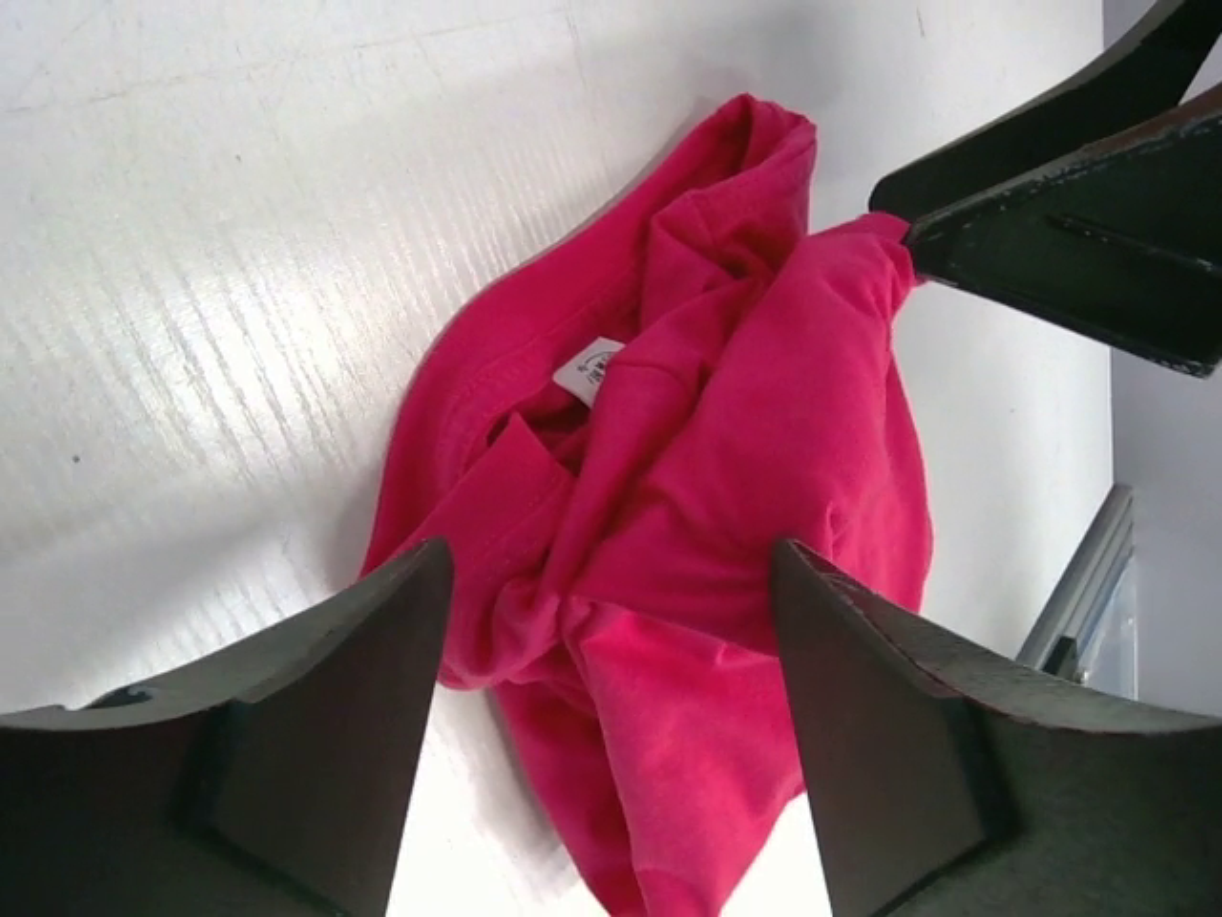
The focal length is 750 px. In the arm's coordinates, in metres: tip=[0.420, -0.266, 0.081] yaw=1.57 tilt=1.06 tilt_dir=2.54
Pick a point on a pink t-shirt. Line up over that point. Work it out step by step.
Pink t-shirt: at (669, 497)
Spot straight below the gripper: (537, 552)
Offset right in the image ≈ 0.021 m
Offset up in the image ≈ 0.012 m
Image right, in the arm's axes = (cos(yaw), sin(yaw)) = (cos(1.57), sin(1.57)) = (0.001, 1.000)
Image up, in the arm's axes = (-sin(yaw), cos(yaw)) = (-1.000, 0.001)
Move = offset right * image right + offset up * image up = 0.021 * (0.001, 1.000) + 0.012 * (-1.000, 0.001) = (-0.012, 0.021) m
New position = tip + move = (0.420, -0.266) + (-0.012, 0.021) = (0.408, -0.245) m
Length of the move = sqrt((-0.012)^2 + 0.021^2) = 0.024 m
Lined up to begin with (within 0.02 m)? 0.024 >= 0.02, so no
